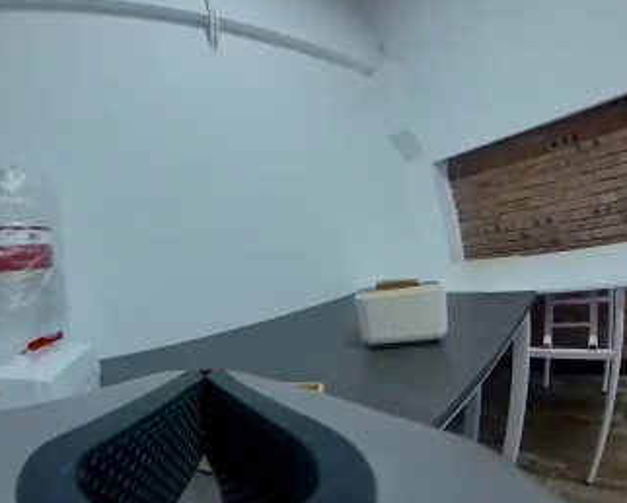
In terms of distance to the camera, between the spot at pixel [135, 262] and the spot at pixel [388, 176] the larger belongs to the spot at pixel [388, 176].
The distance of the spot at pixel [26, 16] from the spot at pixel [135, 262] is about 108cm.
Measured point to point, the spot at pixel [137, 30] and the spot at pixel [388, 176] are 154cm apart.
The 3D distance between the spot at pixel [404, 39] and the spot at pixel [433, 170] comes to 91cm.
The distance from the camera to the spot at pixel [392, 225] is 177cm.
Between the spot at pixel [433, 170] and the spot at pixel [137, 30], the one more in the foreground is the spot at pixel [137, 30].
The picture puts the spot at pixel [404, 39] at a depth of 184cm.
